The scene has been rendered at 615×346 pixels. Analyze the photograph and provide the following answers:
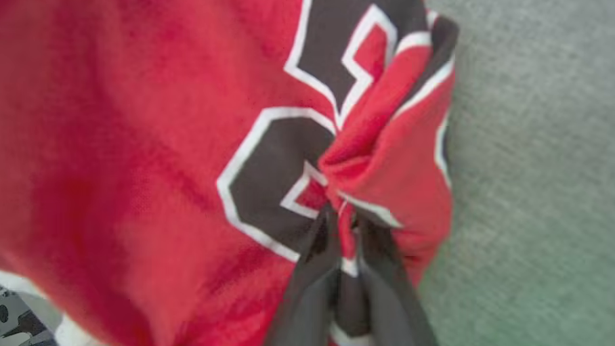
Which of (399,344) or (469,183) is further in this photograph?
(469,183)

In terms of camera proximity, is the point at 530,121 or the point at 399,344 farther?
the point at 530,121

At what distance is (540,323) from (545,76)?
63 mm

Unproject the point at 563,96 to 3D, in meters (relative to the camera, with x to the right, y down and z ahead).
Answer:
(0.063, -0.019, 0.075)

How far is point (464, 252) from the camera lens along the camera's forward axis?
0.08 meters

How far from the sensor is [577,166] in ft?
0.24

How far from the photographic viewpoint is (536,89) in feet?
0.25

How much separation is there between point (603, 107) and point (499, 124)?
2.4cm

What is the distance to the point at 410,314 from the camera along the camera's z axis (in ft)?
0.20

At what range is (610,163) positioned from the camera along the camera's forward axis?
0.232 ft

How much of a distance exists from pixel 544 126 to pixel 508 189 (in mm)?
18

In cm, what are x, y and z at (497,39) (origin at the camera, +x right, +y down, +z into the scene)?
(4.9, -3.4, 8.1)

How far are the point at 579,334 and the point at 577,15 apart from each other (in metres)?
0.08

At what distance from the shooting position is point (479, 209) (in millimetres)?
81

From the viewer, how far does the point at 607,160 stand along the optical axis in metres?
0.07

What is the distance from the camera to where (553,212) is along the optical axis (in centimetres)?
7.5

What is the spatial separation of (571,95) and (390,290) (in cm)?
6.5

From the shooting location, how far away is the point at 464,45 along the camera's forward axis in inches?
3.30

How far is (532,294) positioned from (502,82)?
0.06 metres

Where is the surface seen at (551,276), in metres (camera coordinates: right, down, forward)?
(0.061, 0.026, 0.075)
